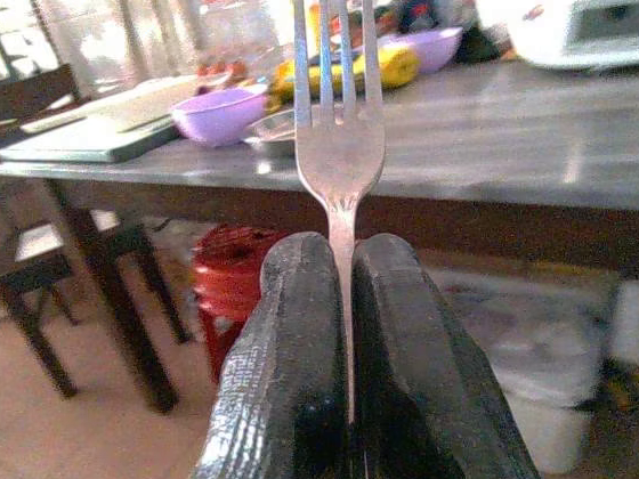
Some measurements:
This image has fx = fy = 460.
<question>So how far away from us is the spot at (635, 161) in this picture (centimetres)? Reply in plain English.</question>
<answer>The distance between the lens and the spot at (635, 161) is 38.0 cm.</answer>
<question>So how far away from us is the spot at (14, 274) in this picture (centimetres)? Reply in plain English.</question>
<answer>The distance between the lens and the spot at (14, 274) is 107.8 cm.</answer>
<question>So how far away from us is the spot at (333, 339) in this picture (centimetres)? Reply in plain English.</question>
<answer>The distance between the lens and the spot at (333, 339) is 6.4 cm.</answer>
<question>So how far away from us is the spot at (313, 329) in this picture (centimetres)? Reply in plain English.</question>
<answer>The distance between the lens and the spot at (313, 329) is 6.5 cm.</answer>
<question>So how far away from us is the spot at (344, 186) in this picture (centimetres)? Reply in plain English.</question>
<answer>The distance between the lens and the spot at (344, 186) is 11.5 cm.</answer>
<question>So how far away from us is the spot at (234, 261) in this picture (centimetres)? Reply in plain English.</question>
<answer>The distance between the lens and the spot at (234, 261) is 86.9 cm.</answer>
